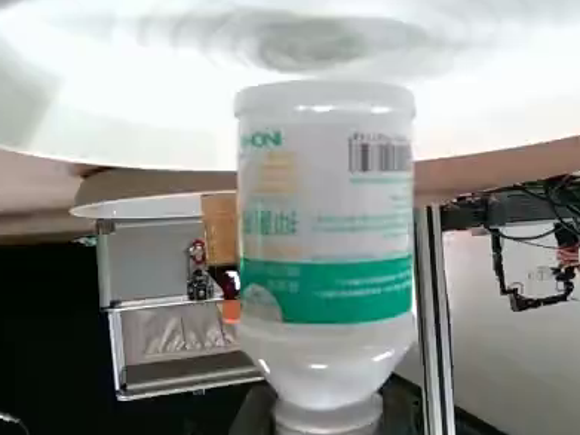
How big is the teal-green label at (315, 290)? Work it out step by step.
True size ≈ 3.9 cm
Opposite edges: (242, 292), (410, 289)
Size in pixels = √((410 - 242)² + (292 - 289)²) = 168 px
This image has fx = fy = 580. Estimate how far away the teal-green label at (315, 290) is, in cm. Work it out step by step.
Depth = focal length · true size / size in pixels = 580 · 3.9 / 168 = 13.5 cm
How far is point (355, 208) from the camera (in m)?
0.127
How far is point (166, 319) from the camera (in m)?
0.935
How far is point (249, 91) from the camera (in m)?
0.129
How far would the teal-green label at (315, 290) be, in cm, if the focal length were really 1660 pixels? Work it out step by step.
Depth = focal length · true size / size in pixels = 1660 · 3.9 / 168 = 38.5 cm
